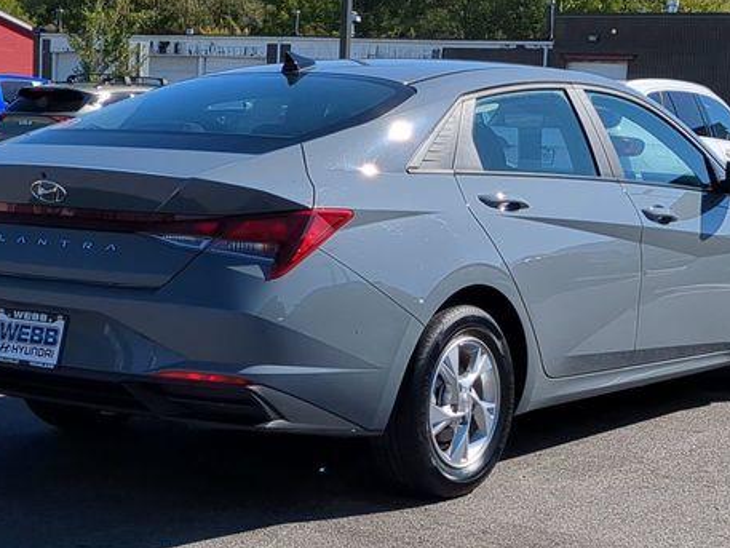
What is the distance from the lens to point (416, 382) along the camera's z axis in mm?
5257

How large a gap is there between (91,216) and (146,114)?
0.96 m

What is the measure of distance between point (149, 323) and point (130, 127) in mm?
1155

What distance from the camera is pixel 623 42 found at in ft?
133

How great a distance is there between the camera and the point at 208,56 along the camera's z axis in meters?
56.5

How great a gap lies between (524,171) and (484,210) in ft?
1.45

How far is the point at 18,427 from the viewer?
661 centimetres

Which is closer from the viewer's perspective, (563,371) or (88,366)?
(88,366)

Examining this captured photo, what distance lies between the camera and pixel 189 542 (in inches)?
194

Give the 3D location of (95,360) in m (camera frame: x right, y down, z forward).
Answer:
(-0.90, 0.29, 4.96)

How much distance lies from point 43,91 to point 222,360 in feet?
47.5

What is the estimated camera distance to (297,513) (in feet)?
17.5

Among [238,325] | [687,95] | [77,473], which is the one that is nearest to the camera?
[238,325]

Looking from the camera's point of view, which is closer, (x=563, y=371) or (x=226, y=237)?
(x=226, y=237)

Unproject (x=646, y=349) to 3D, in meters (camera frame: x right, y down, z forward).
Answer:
(1.24, 0.33, 6.55)

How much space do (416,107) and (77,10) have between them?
46.0 meters

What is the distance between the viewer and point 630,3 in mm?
71703

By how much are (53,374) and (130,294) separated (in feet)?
1.35

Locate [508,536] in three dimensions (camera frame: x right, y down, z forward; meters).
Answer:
(0.49, 0.90, 5.10)

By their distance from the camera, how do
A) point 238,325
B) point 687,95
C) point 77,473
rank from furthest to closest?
point 687,95, point 77,473, point 238,325

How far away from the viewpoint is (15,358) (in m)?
5.12

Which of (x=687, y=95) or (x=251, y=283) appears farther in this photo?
(x=687, y=95)

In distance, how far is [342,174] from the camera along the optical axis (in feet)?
16.9
